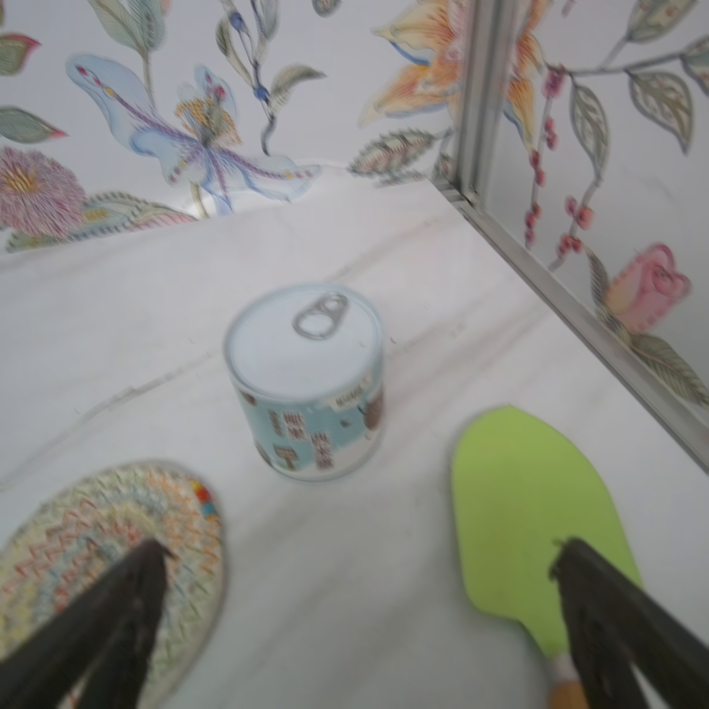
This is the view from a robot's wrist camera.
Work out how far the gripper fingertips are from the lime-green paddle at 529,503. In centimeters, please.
11.9 cm
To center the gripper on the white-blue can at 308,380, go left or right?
left
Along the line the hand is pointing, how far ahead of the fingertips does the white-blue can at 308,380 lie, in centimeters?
8.0 cm
